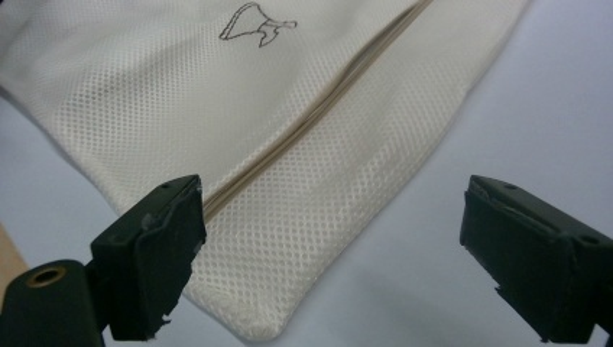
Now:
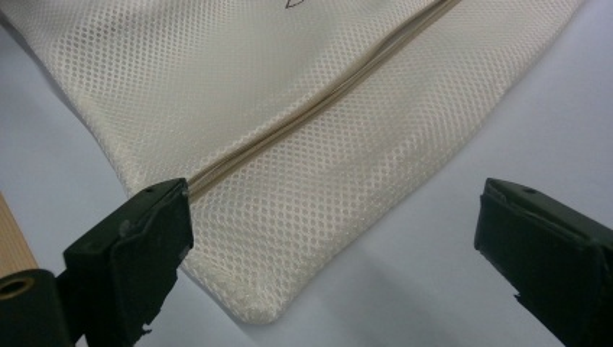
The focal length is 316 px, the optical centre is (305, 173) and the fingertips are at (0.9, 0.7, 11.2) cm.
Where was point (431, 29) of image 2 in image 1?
[393, 46]
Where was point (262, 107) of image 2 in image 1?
[246, 141]
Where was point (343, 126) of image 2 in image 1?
[322, 147]
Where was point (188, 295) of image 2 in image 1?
[197, 323]
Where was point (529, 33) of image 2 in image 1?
[483, 36]
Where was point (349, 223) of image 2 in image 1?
[335, 235]
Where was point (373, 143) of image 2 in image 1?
[350, 159]
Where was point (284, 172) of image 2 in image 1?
[272, 197]
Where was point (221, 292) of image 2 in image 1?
[227, 316]
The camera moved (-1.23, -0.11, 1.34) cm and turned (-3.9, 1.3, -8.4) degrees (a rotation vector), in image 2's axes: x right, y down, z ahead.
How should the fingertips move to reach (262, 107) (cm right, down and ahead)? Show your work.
In image 1: (246, 141)
Lens distortion: small
Without the rotation = (246, 141) rotated by (3.9, -1.3, 8.4) degrees = (245, 110)
Shift in x = 245 - 262 = -17 px
Pixels from centre = 245 - 305 = -60 px
Depth = (focal length × move right - pixels from centre × move ahead) / shift = (316 × (-1.23) - (-60) × 1.34) / (-17) = (-388.68 - (-80.4)) / (-17) = -308.28 / (-17) = 18.1 cm
Right of the camera = (x - centre x) × depth / focal length = (262 - 305) × 18.1 / 316 = -2.5 cm
Down from the camera = (y - centre y) × depth / focal length = (107 - 173) × 18.1 / 316 = -3.8 cm
From the fingertips = (right, down, depth) - fingertips = (-2.5, -3.8, 18.1) - (0.9, 0.7, 11.2) = (-3.4, -4.5, 6.9) cm
Between the fingers? no
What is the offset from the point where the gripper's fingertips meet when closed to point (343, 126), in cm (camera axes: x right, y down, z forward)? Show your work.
In image 1: (322, 147)
Lens distortion: small
Without the rotation = (322, 147) rotated by (3.9, -1.3, 8.4) degrees = (320, 128)
Shift in x = 320 - 343 = -23 px
Pixels from centre = 320 - 305 = 15 px
Depth = (focal length × move right - pixels from centre × move ahead) / shift = (316 × (-1.23) - 15 × 1.34) / (-23) = (-388.68 - 20.1) / (-23) = -408.78 / (-23) = 17.8 cm
Right of the camera = (x - centre x) × depth / focal length = (343 - 305) × 17.8 / 316 = 2.1 cm
Down from the camera = (y - centre y) × depth / focal length = (126 - 173) × 17.8 / 316 = -2.6 cm
From the fingertips = (right, down, depth) - fingertips = (2.1, -2.6, 17.8) - (0.9, 0.7, 11.2) = (1.2, -3.3, 6.6) cm
Between the fingers? no
